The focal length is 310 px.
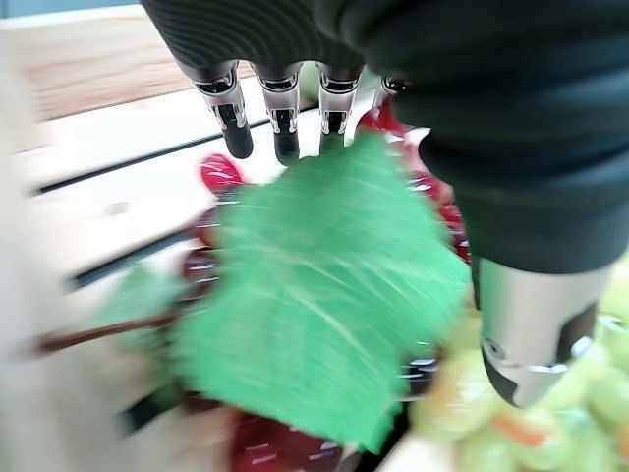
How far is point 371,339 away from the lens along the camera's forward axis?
0.104 m

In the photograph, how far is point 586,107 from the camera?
4.2 centimetres

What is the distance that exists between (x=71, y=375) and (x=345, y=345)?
0.407ft

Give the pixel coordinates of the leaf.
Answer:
[323,295]

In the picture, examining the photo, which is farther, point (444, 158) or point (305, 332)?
point (305, 332)

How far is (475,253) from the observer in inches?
2.83

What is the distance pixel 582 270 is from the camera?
0.198 feet

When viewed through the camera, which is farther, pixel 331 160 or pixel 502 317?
pixel 331 160

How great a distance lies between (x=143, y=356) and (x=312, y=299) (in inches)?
4.12

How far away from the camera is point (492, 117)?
0.156 ft

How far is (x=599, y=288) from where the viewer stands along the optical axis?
6.4 cm

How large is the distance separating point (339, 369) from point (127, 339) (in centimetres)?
11.4

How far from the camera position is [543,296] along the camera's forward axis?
0.217 ft

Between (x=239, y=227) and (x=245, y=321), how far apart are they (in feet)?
0.103

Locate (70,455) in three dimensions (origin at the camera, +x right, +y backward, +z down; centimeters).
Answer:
(-9.5, -11.6, 7.7)

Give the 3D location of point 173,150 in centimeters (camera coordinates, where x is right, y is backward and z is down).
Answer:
(-11.9, -24.9, -8.3)

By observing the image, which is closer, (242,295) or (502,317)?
(502,317)

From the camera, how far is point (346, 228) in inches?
4.07
